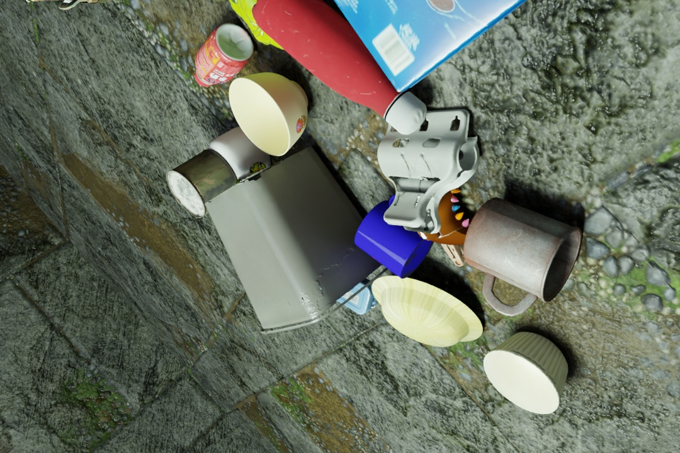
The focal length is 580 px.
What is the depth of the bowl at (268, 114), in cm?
81.5
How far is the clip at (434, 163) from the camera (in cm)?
69.5
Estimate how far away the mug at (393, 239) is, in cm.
81.1
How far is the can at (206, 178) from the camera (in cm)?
95.6
